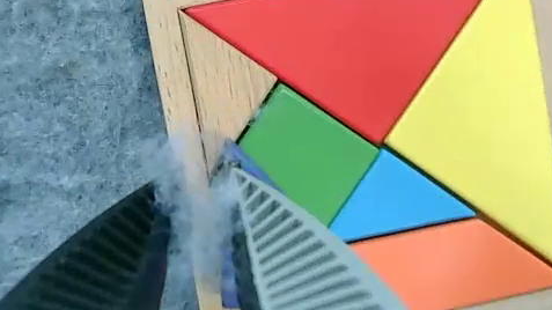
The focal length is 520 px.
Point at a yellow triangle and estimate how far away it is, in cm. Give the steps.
Pixel: (473, 128)
Endpoints: (391, 132), (547, 109)
Span in the image = sqrt((547 - 391)^2 + (132 - 109)^2) = 158 px
Real span: about 4.6 cm
Distance = focal length * real span / span in the image = 520 * 4.6 / 158 = 15.1 cm
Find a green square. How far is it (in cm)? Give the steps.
Pixel: (311, 155)
Endpoints: (254, 120), (354, 188)
Span in the image = sqrt((354 - 254)^2 + (188 - 120)^2) = 121 px
Real span: about 3.5 cm
Distance = focal length * real span / span in the image = 520 * 3.5 / 121 = 15.0 cm
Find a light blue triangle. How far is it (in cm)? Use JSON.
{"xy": [394, 199], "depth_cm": 15.1}
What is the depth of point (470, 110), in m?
0.15
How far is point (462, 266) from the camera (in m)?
0.15
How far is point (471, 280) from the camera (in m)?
0.15
